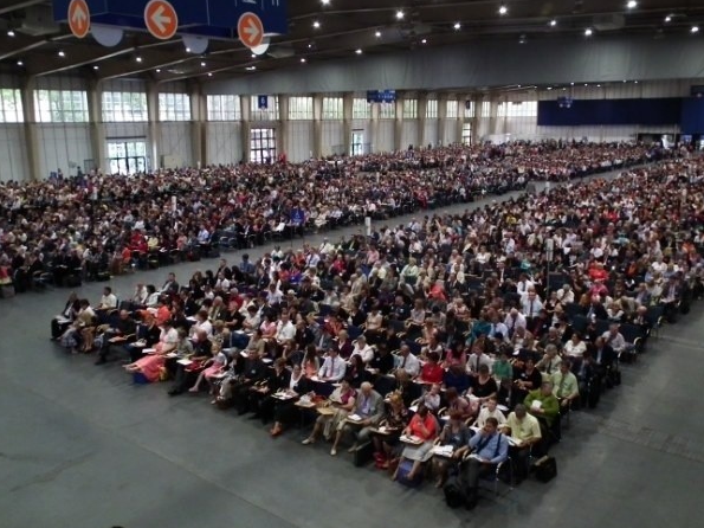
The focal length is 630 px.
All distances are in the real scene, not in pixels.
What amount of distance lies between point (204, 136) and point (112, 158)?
7.91 metres

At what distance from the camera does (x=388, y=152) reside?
2403 inches

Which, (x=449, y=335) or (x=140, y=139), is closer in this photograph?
(x=449, y=335)

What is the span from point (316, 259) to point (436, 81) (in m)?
25.2

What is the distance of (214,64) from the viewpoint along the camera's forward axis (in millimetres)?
41790

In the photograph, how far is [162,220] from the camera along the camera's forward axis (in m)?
24.1

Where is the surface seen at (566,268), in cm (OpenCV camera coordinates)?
(601, 11, 1754)

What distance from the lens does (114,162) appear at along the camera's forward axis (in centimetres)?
4742

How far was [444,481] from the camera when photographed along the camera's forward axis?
836cm

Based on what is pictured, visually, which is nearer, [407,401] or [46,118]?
[407,401]

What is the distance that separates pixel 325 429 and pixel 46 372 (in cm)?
621

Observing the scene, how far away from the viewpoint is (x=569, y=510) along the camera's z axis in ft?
25.1

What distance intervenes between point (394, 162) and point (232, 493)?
3984 cm

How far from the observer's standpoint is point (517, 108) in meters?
76.0

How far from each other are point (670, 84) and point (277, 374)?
59006mm

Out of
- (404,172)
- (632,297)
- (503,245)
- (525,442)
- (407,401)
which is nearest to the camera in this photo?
(525,442)

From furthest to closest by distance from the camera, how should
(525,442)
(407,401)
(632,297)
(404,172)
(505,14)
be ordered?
(404,172), (505,14), (632,297), (407,401), (525,442)

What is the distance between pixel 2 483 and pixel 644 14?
3071cm

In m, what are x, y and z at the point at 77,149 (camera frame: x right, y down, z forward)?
(-19.36, -8.07, 44.79)

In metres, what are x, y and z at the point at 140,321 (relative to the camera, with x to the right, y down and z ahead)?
(-4.55, 1.23, 13.71)

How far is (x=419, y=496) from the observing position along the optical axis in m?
8.14

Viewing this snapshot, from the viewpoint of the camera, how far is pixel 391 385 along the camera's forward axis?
10.2 m

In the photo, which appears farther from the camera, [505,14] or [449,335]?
[505,14]
